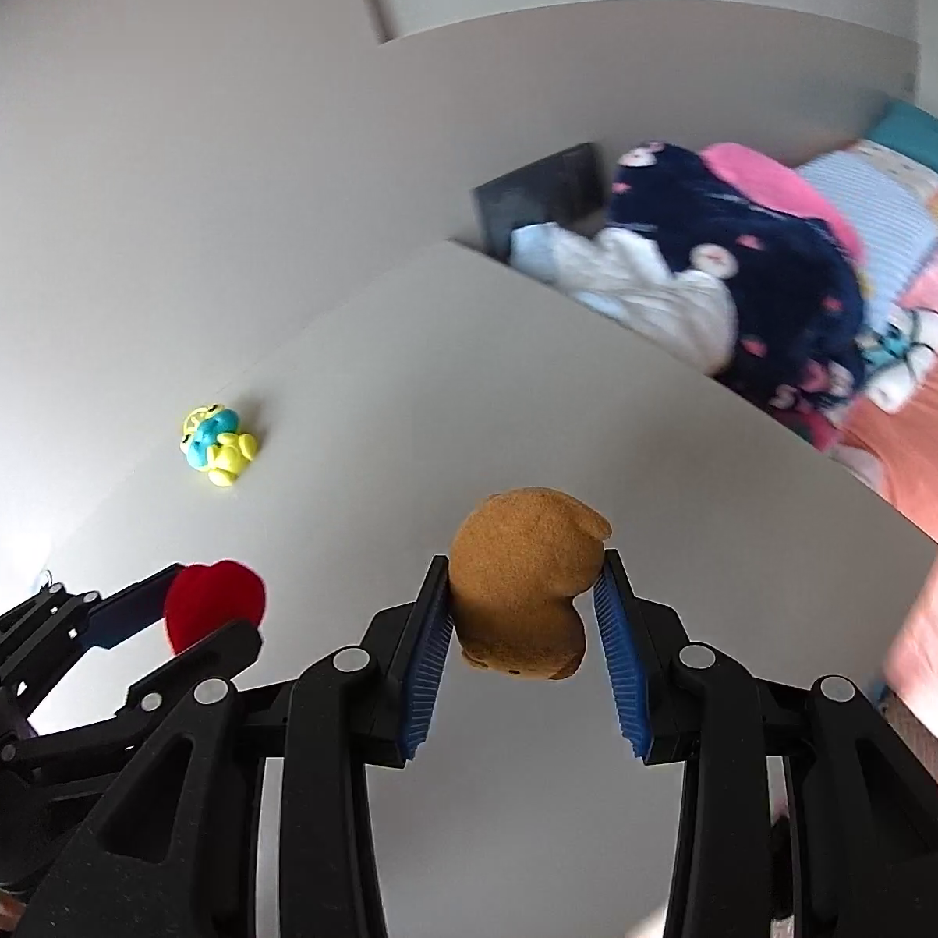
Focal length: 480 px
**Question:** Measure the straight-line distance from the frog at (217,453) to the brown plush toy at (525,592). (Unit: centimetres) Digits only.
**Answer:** 31.0

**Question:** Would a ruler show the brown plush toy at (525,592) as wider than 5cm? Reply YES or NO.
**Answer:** NO

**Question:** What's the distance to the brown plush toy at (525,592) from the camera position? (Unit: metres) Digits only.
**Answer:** 0.100

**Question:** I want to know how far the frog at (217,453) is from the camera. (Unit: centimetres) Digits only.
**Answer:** 30.7

